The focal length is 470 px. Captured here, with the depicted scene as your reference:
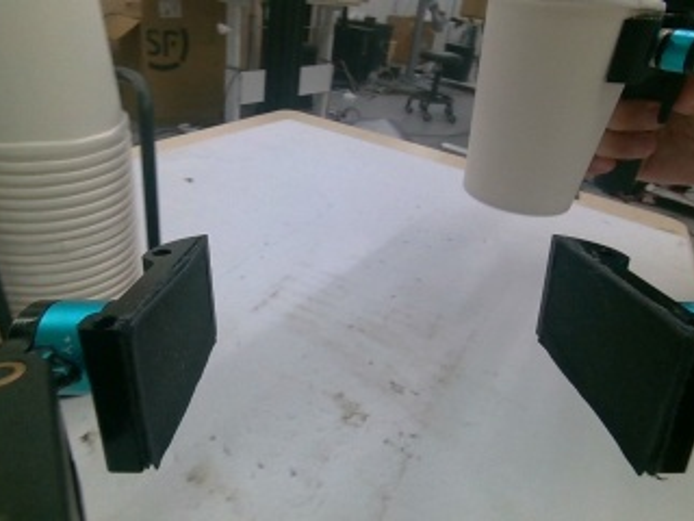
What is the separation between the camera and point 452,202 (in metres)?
0.48

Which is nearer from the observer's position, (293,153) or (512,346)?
(512,346)

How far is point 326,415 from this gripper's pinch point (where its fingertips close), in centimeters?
13.2

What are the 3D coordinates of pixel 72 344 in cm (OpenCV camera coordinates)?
(-4.5, 1.4, 7.5)

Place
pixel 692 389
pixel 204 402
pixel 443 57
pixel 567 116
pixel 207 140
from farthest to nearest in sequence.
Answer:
pixel 443 57 → pixel 207 140 → pixel 204 402 → pixel 567 116 → pixel 692 389

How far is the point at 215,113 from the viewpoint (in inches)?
105.62

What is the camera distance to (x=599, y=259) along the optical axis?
0.09 metres

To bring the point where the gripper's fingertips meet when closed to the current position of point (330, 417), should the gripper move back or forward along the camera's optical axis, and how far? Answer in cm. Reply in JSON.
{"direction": "forward", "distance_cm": 11.2}

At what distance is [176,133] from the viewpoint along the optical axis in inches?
96.38

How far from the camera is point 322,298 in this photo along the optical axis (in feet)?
1.01

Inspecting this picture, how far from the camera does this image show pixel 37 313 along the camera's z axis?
0.08m

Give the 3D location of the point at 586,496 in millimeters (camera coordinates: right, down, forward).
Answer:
(106, 104, 209)

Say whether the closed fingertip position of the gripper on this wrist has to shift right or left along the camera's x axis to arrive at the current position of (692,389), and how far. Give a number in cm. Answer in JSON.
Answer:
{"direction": "right", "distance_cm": 4.3}

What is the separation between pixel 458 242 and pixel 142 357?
1.171 feet

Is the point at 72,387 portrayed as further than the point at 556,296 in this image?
No

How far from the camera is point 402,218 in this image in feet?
1.41

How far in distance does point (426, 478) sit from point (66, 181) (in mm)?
195

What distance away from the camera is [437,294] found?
1.086ft

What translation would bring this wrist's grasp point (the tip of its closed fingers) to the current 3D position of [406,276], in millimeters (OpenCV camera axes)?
(36, 4, 230)

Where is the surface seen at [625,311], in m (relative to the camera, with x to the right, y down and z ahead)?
(0.047, 0.009, 0.080)

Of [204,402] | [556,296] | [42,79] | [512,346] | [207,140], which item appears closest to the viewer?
[556,296]

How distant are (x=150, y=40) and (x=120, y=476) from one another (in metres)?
2.58

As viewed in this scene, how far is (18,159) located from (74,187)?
22 mm

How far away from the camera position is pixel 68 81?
17.4 cm

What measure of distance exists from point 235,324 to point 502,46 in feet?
0.65

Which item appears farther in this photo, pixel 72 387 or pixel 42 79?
pixel 42 79

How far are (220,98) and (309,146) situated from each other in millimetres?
2335
